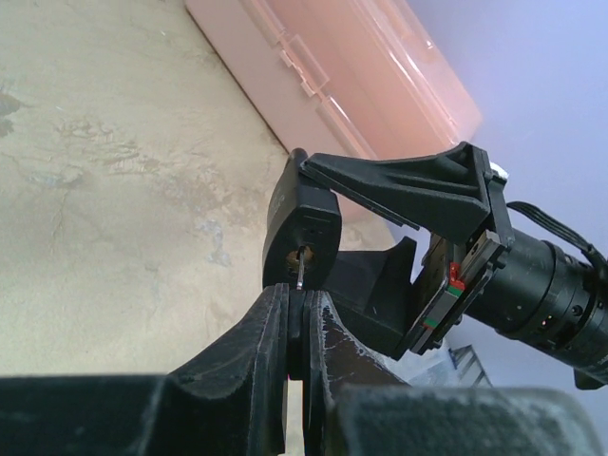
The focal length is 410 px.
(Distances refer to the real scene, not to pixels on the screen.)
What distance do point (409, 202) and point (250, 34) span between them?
450 millimetres

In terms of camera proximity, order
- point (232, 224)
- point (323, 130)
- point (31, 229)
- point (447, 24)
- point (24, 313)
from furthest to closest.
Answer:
point (447, 24) > point (323, 130) > point (232, 224) > point (31, 229) > point (24, 313)

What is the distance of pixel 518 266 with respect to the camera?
0.203m

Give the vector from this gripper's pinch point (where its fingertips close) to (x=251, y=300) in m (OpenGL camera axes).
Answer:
(-0.056, -0.054, -0.301)

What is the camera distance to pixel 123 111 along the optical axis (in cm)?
44.7

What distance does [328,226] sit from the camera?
0.559 feet

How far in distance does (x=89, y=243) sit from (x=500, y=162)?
565 millimetres

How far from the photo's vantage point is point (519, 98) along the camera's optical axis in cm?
58.9

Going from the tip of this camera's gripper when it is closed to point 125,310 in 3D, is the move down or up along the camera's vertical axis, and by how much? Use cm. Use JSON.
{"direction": "down", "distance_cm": 4.6}

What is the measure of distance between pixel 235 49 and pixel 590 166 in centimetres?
51.8

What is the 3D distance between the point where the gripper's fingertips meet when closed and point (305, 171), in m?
0.063

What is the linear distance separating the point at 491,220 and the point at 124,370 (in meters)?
0.300

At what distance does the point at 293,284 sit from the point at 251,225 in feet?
1.041

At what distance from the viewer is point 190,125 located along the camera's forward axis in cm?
50.3

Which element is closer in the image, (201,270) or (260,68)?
(201,270)

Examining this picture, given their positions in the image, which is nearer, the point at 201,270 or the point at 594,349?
the point at 594,349

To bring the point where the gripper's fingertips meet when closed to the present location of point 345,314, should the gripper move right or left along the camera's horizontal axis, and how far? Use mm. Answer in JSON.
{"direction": "right", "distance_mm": 23}

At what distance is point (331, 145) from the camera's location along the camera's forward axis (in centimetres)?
54.9

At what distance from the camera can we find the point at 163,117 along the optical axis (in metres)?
0.481

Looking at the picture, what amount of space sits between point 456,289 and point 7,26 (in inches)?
18.48

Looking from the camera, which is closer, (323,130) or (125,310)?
(125,310)

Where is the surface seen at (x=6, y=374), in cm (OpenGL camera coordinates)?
(-20.4, -10.0, -28.5)

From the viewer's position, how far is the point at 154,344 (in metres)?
0.359

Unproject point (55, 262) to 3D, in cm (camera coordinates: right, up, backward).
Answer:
(-20.1, -2.8, -33.7)

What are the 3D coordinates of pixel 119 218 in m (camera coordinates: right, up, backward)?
(-0.173, 0.009, -0.389)

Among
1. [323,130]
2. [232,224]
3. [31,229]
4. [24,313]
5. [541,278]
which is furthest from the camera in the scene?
[323,130]

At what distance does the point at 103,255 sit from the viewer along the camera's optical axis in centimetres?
36.5
